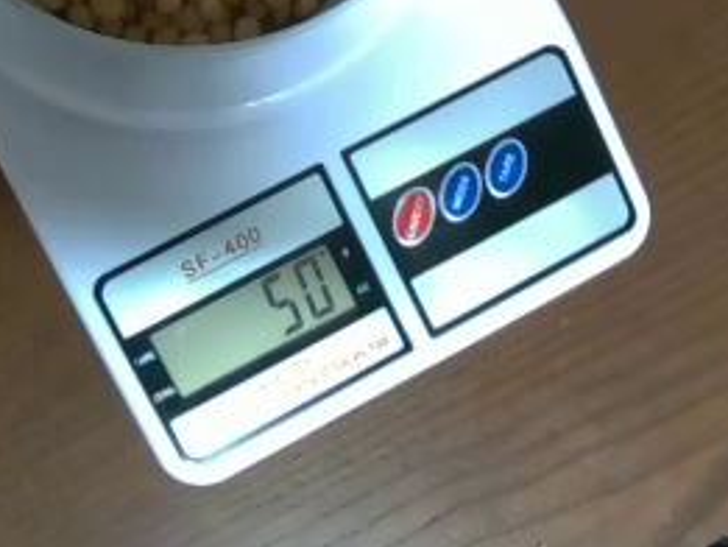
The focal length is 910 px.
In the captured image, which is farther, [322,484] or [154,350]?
[322,484]

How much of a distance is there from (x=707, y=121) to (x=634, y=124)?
0.02m

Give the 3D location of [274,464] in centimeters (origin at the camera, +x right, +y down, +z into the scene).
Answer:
(-2.5, 5.3, 25.1)

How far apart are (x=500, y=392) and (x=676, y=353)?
0.179 ft

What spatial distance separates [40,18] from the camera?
0.548 ft

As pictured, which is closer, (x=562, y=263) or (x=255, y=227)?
(x=255, y=227)

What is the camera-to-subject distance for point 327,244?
9.40 inches

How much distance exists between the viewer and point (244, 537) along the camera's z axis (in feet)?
0.81

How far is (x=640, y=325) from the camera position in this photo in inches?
10.83

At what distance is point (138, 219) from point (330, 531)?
0.334ft

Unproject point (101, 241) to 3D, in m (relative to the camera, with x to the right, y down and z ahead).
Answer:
(-0.067, -0.008, 0.225)

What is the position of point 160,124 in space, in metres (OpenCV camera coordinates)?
(-0.051, -0.037, 0.222)

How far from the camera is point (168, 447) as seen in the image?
229 millimetres

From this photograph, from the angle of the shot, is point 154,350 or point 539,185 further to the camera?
point 539,185

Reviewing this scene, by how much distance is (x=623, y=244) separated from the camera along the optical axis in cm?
25.9

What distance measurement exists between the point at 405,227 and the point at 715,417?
112mm

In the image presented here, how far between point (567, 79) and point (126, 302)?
132 millimetres

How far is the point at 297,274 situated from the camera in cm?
23.7

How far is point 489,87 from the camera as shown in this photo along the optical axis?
24.9cm

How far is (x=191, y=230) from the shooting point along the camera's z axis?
0.23m

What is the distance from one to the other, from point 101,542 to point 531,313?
13.7 centimetres
